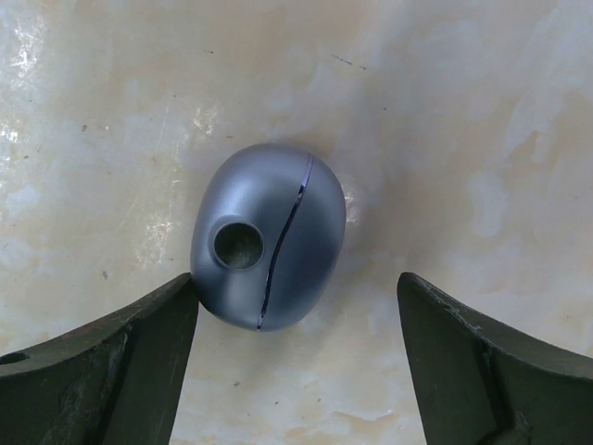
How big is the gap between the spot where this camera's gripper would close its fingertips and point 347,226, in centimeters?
2.8

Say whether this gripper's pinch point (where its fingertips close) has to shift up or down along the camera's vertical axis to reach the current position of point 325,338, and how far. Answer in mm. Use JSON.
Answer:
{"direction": "down", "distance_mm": 26}

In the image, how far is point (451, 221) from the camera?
0.15 metres

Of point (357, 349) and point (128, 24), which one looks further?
point (357, 349)

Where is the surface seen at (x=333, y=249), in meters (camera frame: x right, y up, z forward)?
(0.012, -0.009, 0.129)

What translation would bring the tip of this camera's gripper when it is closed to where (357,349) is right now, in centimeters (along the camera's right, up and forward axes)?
(2.5, -3.1, 1.7)

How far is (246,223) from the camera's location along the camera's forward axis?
123 millimetres

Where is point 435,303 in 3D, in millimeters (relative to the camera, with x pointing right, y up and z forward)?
(38, -22, 108)

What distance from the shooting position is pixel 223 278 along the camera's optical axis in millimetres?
125

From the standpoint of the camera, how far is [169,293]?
118 mm

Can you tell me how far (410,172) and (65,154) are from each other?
0.12m

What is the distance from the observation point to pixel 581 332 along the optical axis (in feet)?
0.55

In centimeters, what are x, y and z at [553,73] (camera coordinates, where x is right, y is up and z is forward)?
(9.1, 5.2, 13.8)

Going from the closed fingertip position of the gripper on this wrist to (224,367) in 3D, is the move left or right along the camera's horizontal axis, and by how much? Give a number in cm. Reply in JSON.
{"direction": "left", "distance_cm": 3.0}

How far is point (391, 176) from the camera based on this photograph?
0.480ft

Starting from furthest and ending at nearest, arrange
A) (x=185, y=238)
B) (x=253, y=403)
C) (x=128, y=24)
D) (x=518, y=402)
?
(x=253, y=403)
(x=185, y=238)
(x=128, y=24)
(x=518, y=402)

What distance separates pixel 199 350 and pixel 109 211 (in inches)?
2.57

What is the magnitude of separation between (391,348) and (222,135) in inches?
4.27

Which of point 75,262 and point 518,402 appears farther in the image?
point 75,262

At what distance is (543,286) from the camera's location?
0.16 meters

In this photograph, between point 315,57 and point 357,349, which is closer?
point 315,57

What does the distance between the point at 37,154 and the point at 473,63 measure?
0.509 feet

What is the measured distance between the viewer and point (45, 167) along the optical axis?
143 millimetres

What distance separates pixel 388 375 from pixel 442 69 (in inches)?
4.86

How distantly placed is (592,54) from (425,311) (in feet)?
0.36

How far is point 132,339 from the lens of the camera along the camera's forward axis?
0.298 feet

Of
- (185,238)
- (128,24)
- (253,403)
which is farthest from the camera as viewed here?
(253,403)
